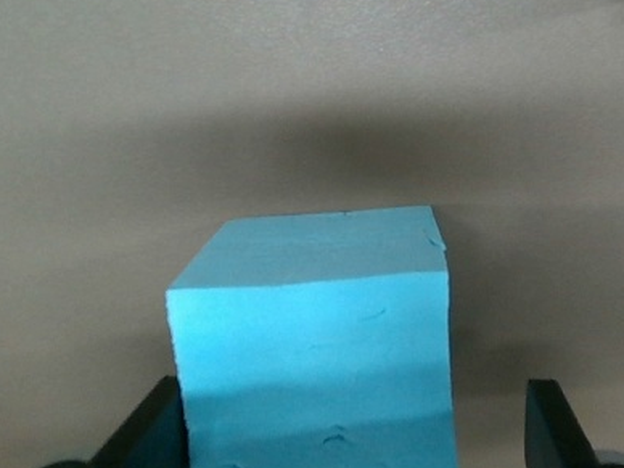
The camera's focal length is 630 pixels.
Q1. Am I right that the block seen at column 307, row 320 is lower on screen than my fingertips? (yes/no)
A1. No.

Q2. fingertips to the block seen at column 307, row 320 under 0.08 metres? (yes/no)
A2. Yes.

